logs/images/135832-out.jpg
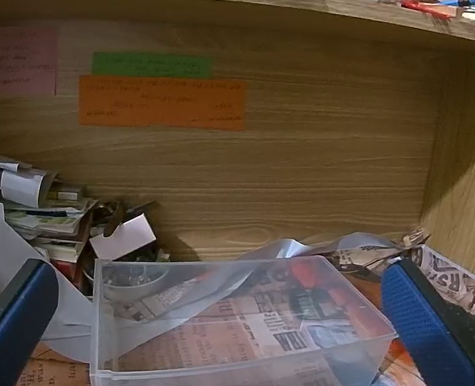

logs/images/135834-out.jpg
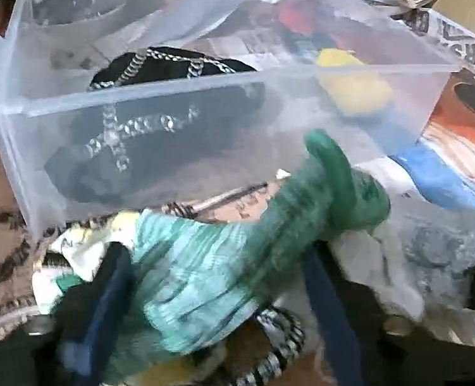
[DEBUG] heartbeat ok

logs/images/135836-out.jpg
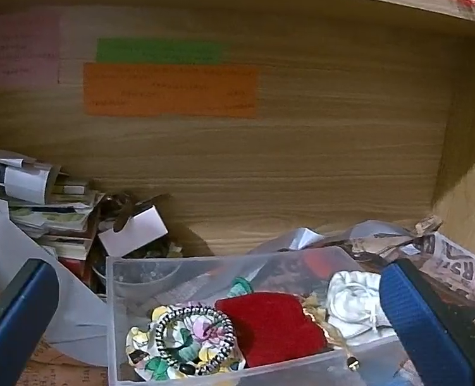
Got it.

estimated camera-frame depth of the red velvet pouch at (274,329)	296 mm
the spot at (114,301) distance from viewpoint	301 mm
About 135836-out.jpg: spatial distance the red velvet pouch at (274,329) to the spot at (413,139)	382 mm
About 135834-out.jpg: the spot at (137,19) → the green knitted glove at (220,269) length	252 mm
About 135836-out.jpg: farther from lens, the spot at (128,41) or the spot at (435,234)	the spot at (435,234)
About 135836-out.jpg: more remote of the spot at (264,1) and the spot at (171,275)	the spot at (171,275)
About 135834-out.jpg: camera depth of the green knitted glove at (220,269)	111 mm
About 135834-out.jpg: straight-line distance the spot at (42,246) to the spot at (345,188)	141 mm
